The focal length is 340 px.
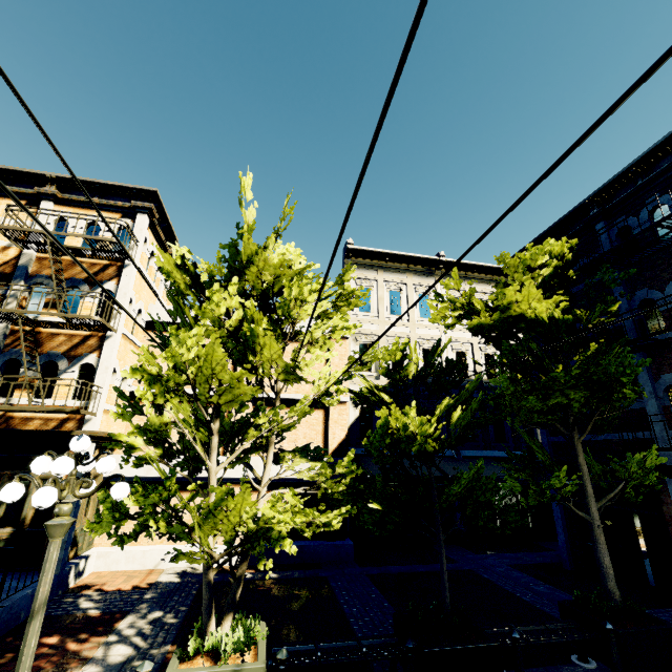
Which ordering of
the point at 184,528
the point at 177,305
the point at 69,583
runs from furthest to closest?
the point at 69,583 > the point at 177,305 > the point at 184,528

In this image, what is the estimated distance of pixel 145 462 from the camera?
565 cm

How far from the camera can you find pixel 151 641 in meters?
6.55

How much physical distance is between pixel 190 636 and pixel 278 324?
5.14 metres

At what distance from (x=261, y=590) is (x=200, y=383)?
716 centimetres

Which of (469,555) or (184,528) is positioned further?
(469,555)

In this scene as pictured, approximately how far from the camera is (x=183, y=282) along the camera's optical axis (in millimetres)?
6516

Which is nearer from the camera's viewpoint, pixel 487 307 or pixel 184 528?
pixel 184 528

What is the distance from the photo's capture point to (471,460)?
14844 millimetres

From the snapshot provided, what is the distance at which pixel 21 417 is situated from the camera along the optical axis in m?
9.52

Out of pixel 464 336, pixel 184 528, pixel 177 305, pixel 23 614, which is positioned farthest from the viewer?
pixel 464 336

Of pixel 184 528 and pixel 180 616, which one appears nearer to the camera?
pixel 184 528

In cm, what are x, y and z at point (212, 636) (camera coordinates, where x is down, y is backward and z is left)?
(451, -504, 185)

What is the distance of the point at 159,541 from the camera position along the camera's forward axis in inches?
443

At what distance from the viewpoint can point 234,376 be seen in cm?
533

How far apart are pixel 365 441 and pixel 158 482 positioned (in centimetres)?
914

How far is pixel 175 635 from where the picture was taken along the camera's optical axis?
6.81 meters

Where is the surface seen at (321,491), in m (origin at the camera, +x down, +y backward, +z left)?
(2.80, -6.03, 0.25)

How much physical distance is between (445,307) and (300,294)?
4.98 meters

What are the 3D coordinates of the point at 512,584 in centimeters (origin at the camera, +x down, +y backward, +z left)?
(725, -980, -516)

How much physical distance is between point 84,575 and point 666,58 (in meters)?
14.5

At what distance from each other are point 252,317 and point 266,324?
27cm

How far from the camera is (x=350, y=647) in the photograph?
5.57 m
